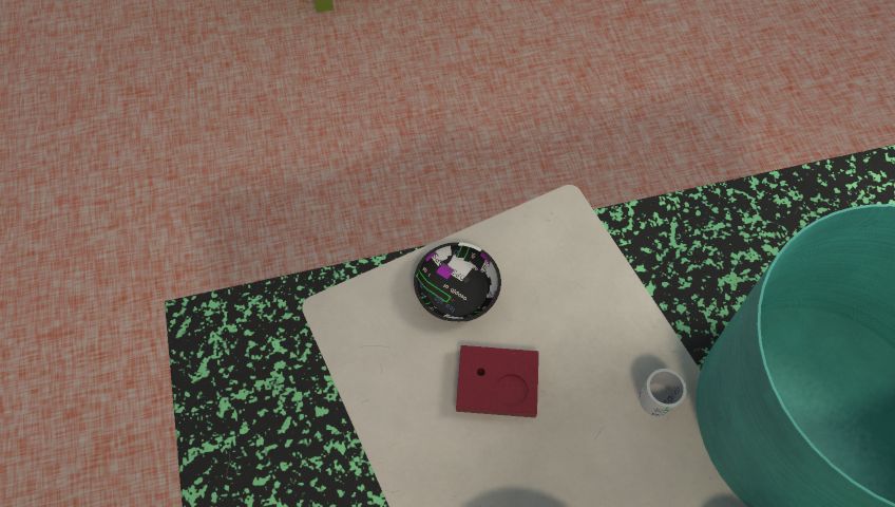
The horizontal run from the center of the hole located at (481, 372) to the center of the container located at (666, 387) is 0.159m.
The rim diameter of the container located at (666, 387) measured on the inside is 0.029m.
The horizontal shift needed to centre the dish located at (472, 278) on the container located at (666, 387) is 0.209m.
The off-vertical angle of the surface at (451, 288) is 90 deg.
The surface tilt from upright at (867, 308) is 3 deg.
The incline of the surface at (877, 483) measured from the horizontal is 0 deg.
